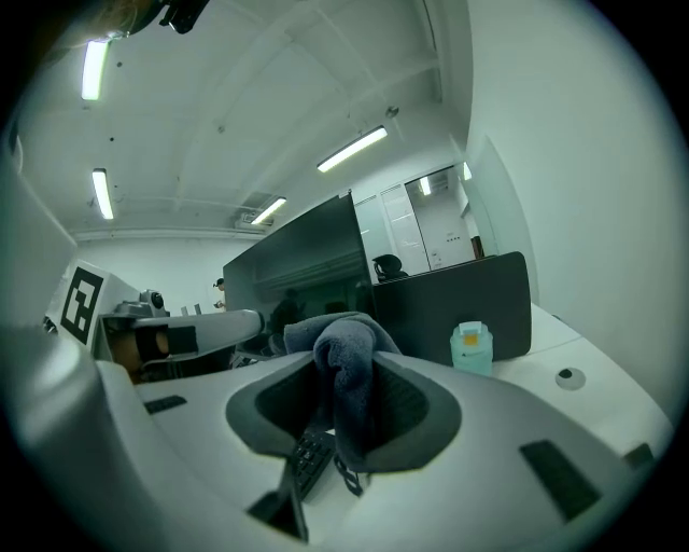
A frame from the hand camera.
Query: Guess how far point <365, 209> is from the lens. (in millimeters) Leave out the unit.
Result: 2851
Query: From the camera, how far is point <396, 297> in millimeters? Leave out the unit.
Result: 383
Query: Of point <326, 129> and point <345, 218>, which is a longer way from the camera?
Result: point <326, 129>
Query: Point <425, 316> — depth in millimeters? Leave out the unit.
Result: 347
